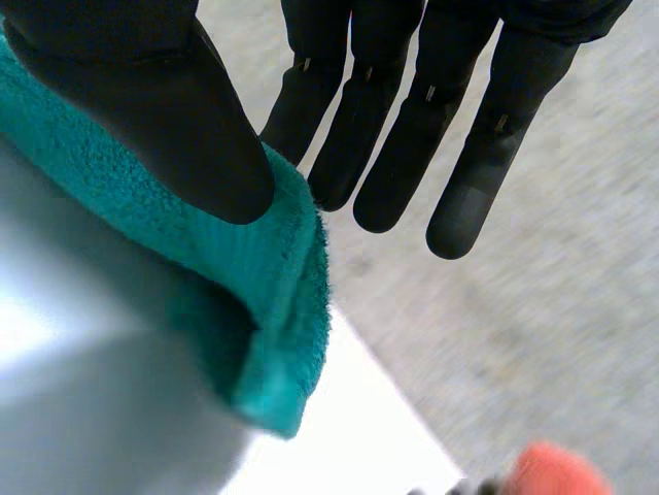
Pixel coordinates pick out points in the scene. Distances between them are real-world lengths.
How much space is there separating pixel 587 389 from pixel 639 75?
36.2 centimetres

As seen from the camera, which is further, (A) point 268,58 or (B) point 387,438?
(A) point 268,58

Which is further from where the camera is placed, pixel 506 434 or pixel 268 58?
pixel 268 58

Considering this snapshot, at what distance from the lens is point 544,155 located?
48.2cm

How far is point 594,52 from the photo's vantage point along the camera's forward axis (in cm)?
46.2

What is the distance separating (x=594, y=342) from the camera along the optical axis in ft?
1.539

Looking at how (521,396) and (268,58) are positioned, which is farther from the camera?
(268,58)

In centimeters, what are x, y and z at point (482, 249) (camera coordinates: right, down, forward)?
(19.6, 0.6, 50.7)

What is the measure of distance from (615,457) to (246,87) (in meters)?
0.676

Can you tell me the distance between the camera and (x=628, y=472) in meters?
0.463

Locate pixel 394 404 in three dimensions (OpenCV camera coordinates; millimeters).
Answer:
(91, 212, 535)

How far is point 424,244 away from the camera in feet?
1.739

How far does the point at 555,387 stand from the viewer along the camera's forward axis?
48.4 cm

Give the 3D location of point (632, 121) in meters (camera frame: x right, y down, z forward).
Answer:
(0.345, -0.138, 0.452)

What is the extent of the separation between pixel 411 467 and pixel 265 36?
0.617 metres

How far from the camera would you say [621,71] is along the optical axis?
1.491ft

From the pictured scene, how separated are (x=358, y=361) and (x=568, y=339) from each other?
257 mm

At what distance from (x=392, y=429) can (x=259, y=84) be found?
0.511 m

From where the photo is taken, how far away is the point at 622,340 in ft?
1.510

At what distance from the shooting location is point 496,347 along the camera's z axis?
50.4 centimetres

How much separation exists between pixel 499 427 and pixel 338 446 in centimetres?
21.5
